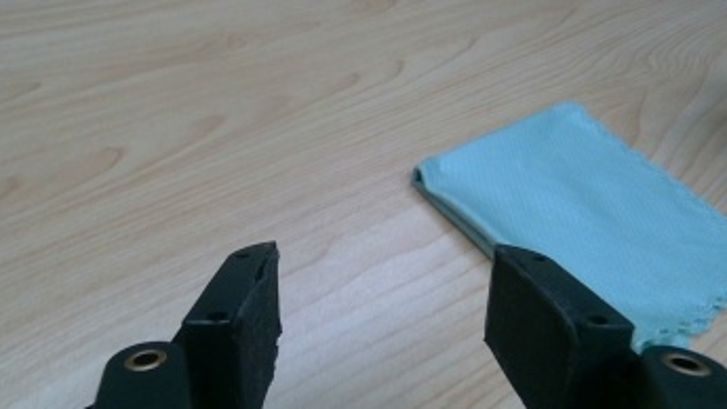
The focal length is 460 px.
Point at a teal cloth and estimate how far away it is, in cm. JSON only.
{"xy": [544, 186], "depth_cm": 22.3}
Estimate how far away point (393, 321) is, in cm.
17.1
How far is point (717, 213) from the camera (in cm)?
22.5
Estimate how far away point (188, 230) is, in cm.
18.4
